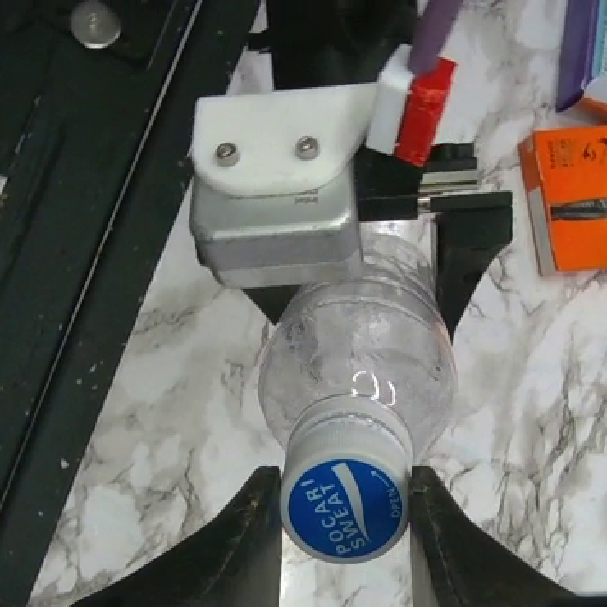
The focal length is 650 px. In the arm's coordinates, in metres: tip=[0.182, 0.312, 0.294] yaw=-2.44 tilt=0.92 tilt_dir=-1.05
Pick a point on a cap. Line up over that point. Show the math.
Cap: pixel (350, 455)
Spot straight below the gripper: (348, 482)
Gap right in the picture: about -0.003 m
Gap up in the picture: about 0.007 m
Picture right, in the arm's axes = (cos(yaw), sin(yaw)) = (cos(-2.44), sin(-2.44)) = (-0.764, -0.645)
Picture up, in the arm's axes = (-sin(yaw), cos(yaw)) = (0.645, -0.764)
Move = gap right * picture right + gap up * picture up = -0.003 * (-0.764, -0.645) + 0.007 * (0.645, -0.764) = (0.007, -0.003) m
Goal = tip + move = (0.182, 0.312) + (0.007, -0.003) = (0.189, 0.309) m
Length of the move = sqrt(0.007^2 + (-0.003)^2) = 0.008 m
Lined up before the move (within 0.02 m)? 0.008 < 0.02, so yes
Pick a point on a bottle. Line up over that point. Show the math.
Bottle: pixel (387, 365)
Spot straight below the gripper: (348, 482)
Gap right in the picture: about 0.017 m
Gap up in the picture: about 0.029 m
Picture right, in the arm's axes = (cos(yaw), sin(yaw)) = (cos(-2.44), sin(-2.44)) = (-0.764, -0.645)
Picture up, in the arm's axes = (-sin(yaw), cos(yaw)) = (0.645, -0.764)
Move = gap right * picture right + gap up * picture up = 0.017 * (-0.764, -0.645) + 0.029 * (0.645, -0.764) = (0.006, -0.033) m
Goal = tip + move = (0.182, 0.312) + (0.006, -0.033) = (0.188, 0.279) m
Length of the move = sqrt(0.006^2 + (-0.033)^2) = 0.034 m
Lined up before the move (within 0.02 m)? 0.034 >= 0.02, so no
